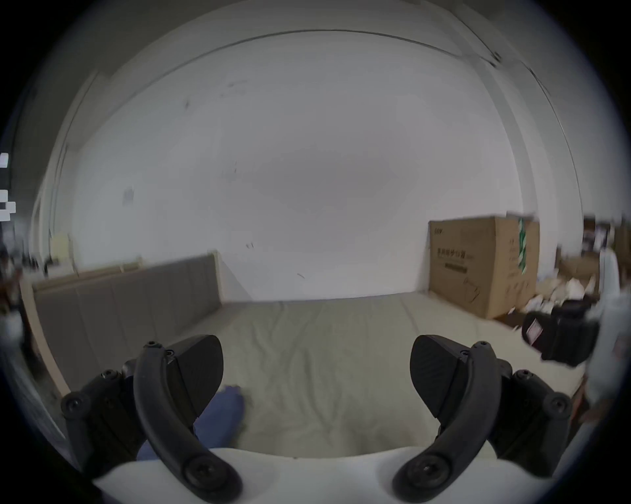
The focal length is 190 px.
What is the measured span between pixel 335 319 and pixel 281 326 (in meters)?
0.26

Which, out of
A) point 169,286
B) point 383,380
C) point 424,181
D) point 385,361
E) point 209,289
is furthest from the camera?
point 424,181

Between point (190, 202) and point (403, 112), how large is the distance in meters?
1.77

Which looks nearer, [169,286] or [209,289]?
[169,286]

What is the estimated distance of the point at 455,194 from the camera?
1.14 metres

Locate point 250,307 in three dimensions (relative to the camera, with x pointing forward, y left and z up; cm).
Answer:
(109.0, 40.8, -34.0)

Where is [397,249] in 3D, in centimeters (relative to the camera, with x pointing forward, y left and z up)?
(119.6, -55.9, 2.5)

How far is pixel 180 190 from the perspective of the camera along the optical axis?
1.15 meters

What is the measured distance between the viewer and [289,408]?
355mm

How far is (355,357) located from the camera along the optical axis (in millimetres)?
564

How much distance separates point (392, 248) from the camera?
3.923 ft

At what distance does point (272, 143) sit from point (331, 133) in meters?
0.41

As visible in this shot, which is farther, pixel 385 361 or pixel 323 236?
pixel 323 236

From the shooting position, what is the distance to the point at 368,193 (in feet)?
3.81

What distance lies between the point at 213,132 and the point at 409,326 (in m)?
1.79

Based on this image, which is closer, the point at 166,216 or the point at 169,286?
the point at 169,286

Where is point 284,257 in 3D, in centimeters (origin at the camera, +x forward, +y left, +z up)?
(120.3, 20.5, -3.2)

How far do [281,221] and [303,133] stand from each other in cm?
64.2

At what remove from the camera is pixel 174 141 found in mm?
1108

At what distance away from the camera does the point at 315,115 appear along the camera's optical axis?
3.632 ft

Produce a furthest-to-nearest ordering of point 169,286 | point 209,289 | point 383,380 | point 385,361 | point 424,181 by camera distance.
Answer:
point 424,181
point 209,289
point 169,286
point 385,361
point 383,380

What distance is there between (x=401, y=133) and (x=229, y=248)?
149.2 cm

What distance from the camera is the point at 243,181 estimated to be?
45.46 inches
